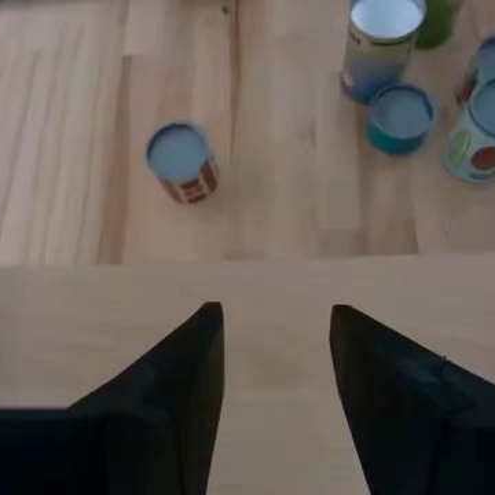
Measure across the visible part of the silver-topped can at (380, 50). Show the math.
Real span ≈ 5.8 cm
Opposite edges: (346, 46), (409, 55)
Apparent span = √((409 - 346)² + (55 - 46)²) = 64 px
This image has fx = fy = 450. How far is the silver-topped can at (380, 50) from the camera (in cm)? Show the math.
Distance from the camera = focal length × real span / apparent span = 450 × 5.8 / 64 = 40.8 cm
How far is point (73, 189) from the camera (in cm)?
49.6
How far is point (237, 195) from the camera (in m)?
0.47
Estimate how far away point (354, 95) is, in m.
0.48
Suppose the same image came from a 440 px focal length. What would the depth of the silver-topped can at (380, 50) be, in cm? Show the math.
Distance from the camera = focal length × real span / apparent span = 440 × 5.8 / 64 = 39.9 cm
